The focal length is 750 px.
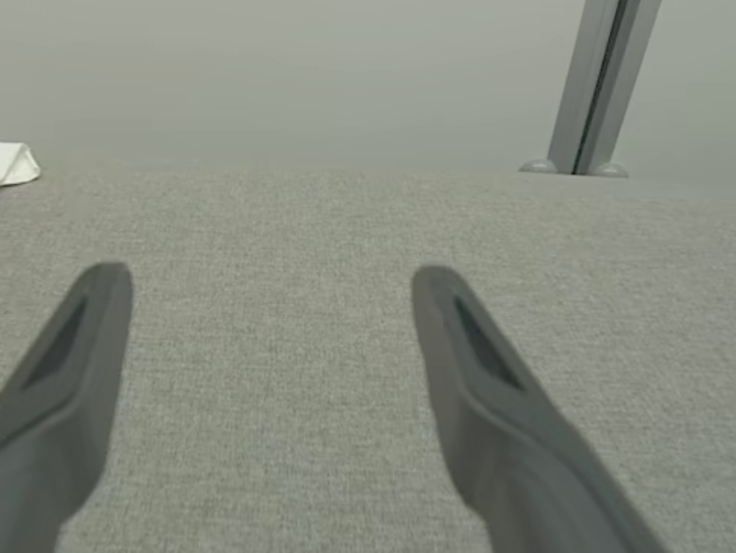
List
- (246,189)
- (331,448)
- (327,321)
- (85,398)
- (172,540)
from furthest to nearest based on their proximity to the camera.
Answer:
(246,189) > (327,321) > (331,448) > (172,540) > (85,398)

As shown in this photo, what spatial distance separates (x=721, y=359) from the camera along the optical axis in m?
0.306

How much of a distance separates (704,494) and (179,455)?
169 millimetres

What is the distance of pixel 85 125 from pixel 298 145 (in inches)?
8.63

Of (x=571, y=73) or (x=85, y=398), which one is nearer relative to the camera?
(x=85, y=398)

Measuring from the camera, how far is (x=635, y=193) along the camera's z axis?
442 mm

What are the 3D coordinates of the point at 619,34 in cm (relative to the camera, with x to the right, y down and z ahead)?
(23.3, -22.6, 70.4)

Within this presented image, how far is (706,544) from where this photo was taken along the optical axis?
23.5cm

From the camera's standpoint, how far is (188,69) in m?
0.697

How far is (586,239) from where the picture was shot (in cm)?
38.2

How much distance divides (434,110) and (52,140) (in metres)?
0.393

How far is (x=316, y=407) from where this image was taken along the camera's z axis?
262mm

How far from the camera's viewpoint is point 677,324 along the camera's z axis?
32.4 cm

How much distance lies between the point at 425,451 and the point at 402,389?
0.096 ft

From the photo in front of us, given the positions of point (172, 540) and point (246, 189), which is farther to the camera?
point (246, 189)

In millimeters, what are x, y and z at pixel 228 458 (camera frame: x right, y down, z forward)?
(-46, 59, 241)

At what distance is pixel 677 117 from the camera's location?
743mm

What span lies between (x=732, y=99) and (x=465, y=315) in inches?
29.10

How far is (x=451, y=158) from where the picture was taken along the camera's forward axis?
76.0 cm

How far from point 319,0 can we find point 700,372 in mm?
497

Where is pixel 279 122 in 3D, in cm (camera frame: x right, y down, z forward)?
(-9.0, -15.4, 73.2)

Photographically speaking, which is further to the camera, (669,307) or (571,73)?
(571,73)

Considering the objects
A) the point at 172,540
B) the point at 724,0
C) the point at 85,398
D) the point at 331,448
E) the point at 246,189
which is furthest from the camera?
the point at 724,0
